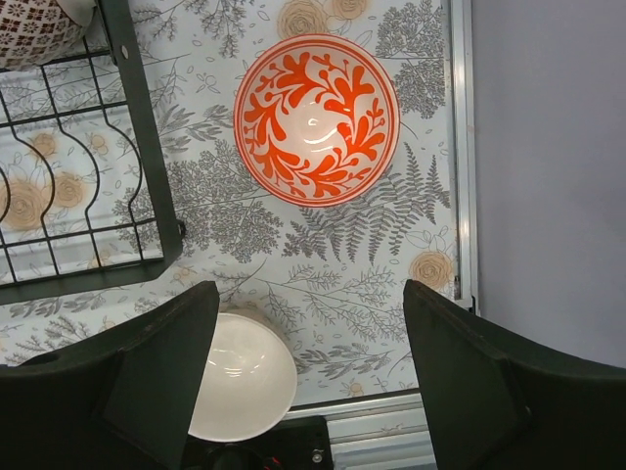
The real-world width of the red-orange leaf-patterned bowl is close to 11.4 centimetres.
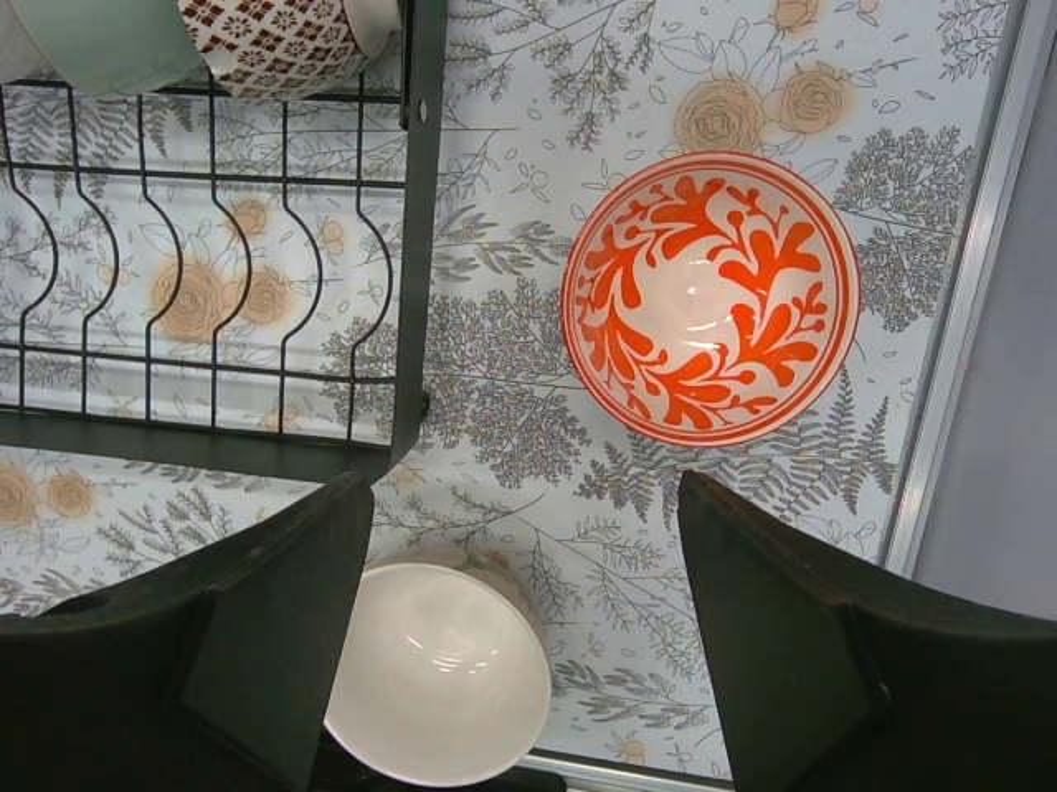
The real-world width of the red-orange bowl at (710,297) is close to 11.4 centimetres.
